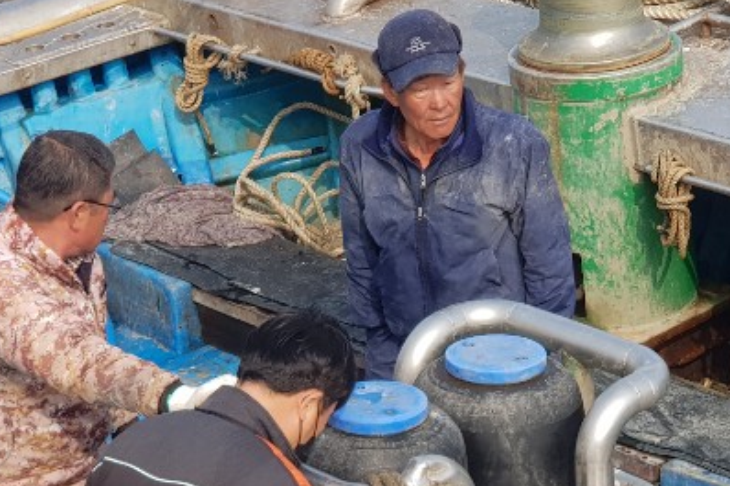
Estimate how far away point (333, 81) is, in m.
6.223
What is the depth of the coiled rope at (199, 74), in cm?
674.6
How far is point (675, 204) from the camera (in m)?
5.484
